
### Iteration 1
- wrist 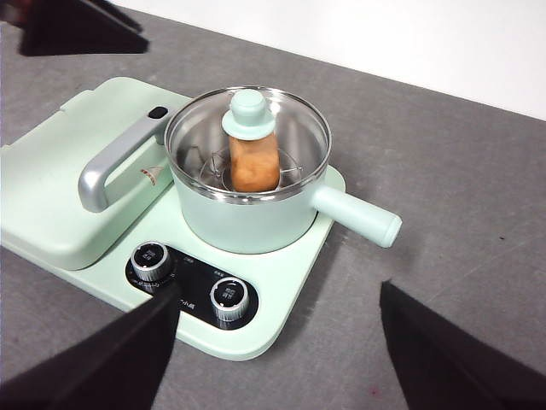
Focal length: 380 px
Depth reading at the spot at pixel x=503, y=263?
460 millimetres.
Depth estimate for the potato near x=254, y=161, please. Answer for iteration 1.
360 millimetres.
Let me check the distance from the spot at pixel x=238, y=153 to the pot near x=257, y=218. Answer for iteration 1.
65 millimetres.

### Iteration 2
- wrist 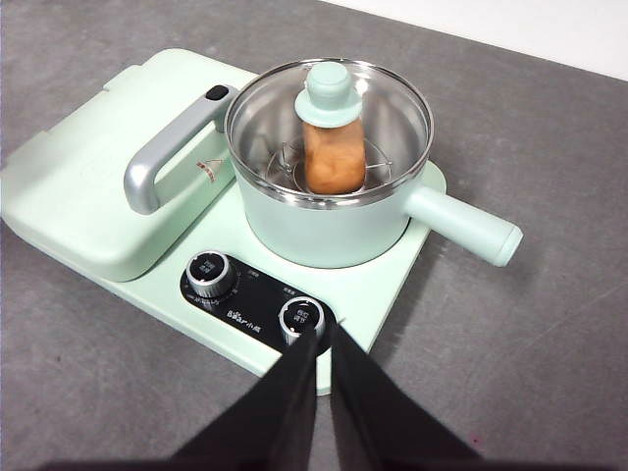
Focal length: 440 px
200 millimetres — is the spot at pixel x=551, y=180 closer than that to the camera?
No.
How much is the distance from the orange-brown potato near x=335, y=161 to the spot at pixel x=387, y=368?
180 millimetres.
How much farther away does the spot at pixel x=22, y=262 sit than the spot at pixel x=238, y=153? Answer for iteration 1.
73 millimetres.
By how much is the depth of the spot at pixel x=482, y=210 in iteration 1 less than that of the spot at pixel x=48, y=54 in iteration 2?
143 millimetres.

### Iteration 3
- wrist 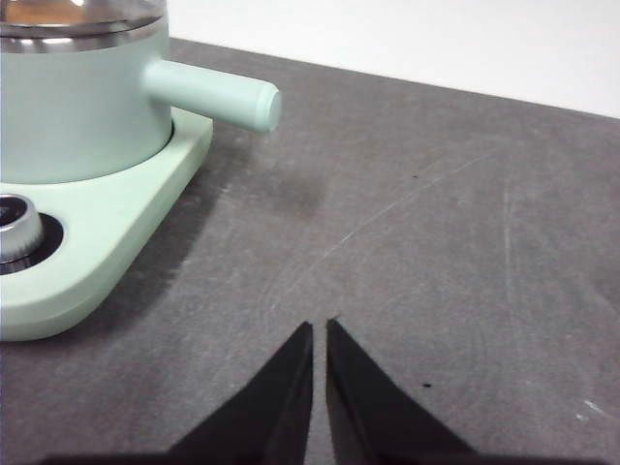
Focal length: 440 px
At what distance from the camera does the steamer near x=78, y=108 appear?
251 millimetres.
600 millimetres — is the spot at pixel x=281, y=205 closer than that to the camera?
Yes.
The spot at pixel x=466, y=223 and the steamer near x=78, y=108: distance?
317 millimetres.

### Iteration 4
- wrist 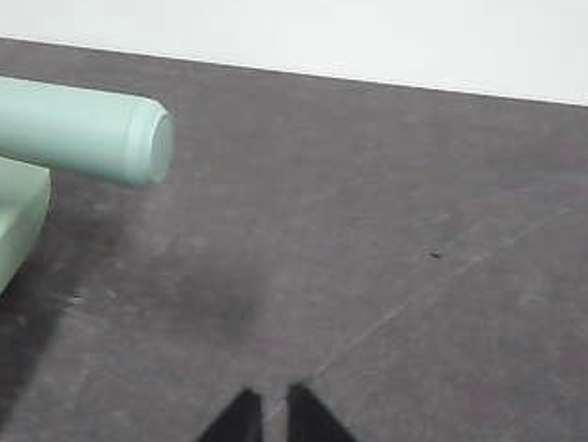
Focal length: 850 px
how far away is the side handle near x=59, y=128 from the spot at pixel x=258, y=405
192 millimetres.
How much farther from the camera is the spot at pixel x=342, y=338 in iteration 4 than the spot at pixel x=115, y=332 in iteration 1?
305 millimetres.
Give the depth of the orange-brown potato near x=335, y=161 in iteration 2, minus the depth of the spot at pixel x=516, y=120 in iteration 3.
-283 millimetres.

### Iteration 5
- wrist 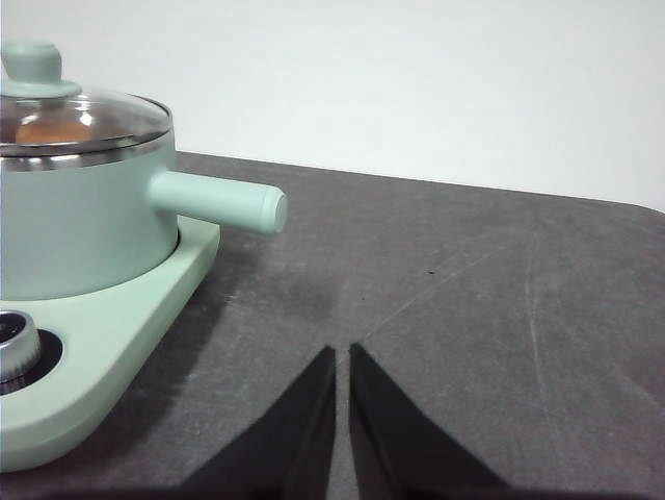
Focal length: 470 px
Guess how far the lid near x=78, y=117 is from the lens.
278 millimetres.
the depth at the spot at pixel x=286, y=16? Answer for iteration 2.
714 millimetres.
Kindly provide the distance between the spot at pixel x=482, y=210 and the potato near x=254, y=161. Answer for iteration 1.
333 millimetres.
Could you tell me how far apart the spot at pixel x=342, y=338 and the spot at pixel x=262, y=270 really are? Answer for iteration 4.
66 millimetres.
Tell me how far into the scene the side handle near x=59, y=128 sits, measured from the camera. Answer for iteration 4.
289 millimetres.
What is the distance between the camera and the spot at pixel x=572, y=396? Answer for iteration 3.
270 millimetres.
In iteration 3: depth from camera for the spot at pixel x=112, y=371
241 millimetres.
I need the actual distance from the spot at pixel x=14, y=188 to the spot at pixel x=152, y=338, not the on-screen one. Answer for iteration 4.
89 millimetres.
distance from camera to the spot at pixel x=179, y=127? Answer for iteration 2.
362 millimetres.
